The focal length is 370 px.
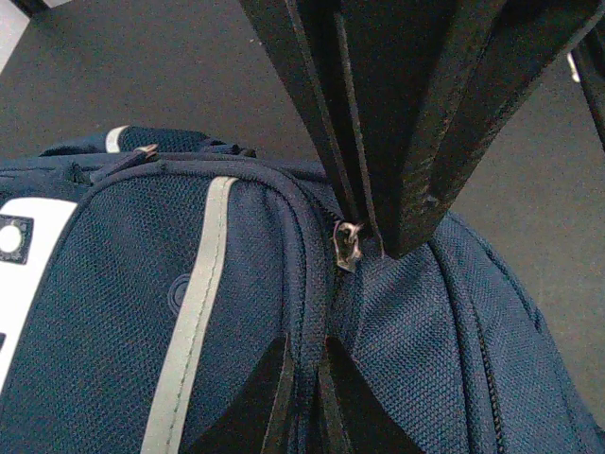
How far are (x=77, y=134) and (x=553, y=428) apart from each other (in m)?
0.486

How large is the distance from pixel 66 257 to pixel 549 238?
24.5 centimetres

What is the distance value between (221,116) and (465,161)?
0.305 m

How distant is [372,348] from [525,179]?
19.3 cm

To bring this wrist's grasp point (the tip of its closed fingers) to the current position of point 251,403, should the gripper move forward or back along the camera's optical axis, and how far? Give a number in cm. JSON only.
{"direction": "back", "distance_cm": 3.5}

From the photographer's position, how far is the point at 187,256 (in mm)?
126

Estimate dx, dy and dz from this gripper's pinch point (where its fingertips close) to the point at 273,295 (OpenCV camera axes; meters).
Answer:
(-0.009, -0.014, 0.013)

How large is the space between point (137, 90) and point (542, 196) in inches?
16.16

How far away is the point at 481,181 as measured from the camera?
9.48 inches

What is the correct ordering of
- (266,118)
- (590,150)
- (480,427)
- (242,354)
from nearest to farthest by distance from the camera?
(480,427)
(242,354)
(590,150)
(266,118)

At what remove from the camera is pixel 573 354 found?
0.612 ft

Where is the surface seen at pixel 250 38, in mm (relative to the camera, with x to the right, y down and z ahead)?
(-56, -202, 389)

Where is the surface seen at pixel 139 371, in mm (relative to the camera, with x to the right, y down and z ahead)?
(-51, 44, 115)

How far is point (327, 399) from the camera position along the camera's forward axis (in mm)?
68

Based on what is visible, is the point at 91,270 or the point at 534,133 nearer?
the point at 91,270

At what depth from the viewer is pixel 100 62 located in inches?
18.73

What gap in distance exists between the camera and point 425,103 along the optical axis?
0.173 ft

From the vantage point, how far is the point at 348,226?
96mm

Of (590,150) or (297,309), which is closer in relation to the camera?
(297,309)

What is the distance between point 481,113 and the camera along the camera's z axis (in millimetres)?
80

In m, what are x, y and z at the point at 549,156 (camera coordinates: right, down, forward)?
(0.156, -0.047, 0.232)

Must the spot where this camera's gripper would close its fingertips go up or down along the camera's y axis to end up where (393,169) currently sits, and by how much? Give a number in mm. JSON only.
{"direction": "up", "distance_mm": 44}

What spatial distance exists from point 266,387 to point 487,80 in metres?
0.077

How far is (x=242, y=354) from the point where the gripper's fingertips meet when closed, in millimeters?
22

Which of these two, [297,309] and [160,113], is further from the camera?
[160,113]

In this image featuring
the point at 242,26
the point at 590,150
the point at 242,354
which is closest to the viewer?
the point at 242,354

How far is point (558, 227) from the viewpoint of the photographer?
21.4cm
